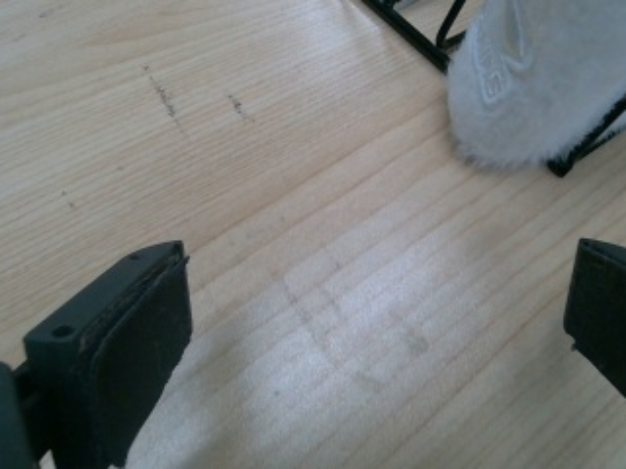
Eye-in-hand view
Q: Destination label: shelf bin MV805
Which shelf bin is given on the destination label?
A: MV805
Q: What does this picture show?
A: It shows a light wooden surface with dark marks, black gripper fingers at the left and right edges, and a fuzzy pale item beside black wire bars at the top right.
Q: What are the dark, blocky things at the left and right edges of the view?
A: Gripper fingers
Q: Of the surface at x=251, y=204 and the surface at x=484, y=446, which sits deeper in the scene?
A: the surface at x=251, y=204
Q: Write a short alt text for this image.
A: A robot gripper's view of a scuffed wood-grain surface with a fluffy item near a wire frame.
